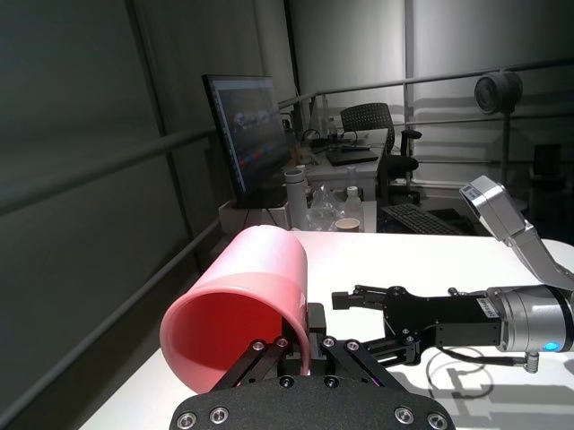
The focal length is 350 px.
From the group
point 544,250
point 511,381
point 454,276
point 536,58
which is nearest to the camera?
point 544,250

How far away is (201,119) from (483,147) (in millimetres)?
2410

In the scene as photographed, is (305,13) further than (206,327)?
Yes

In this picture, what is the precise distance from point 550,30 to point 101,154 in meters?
3.00

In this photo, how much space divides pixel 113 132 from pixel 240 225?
0.53m

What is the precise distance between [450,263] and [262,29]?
7.948 ft

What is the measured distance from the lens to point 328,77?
3.13 m

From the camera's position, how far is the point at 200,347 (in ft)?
0.59

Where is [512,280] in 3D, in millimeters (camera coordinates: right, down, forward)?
(355, 103, 541)

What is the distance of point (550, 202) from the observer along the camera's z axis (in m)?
2.38

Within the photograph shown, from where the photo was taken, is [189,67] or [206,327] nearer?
[206,327]

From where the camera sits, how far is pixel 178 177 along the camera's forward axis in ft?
4.69

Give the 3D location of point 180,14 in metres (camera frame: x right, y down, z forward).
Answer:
(-0.450, -0.873, 1.521)

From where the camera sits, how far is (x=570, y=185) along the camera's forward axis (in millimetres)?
2583

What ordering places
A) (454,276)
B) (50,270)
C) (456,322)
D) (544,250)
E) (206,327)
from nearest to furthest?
(206,327) → (544,250) → (456,322) → (454,276) → (50,270)

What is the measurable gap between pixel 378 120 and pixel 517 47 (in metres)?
1.09

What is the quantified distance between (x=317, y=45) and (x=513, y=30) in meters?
1.47

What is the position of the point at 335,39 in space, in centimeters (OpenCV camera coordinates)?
(44.3, -149.1, 298.1)

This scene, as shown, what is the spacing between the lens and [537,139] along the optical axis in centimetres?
273.9

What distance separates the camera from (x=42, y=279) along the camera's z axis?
0.86m

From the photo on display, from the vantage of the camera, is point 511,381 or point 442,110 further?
point 442,110

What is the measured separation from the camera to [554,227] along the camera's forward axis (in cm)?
238.0

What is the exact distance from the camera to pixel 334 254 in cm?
72.1
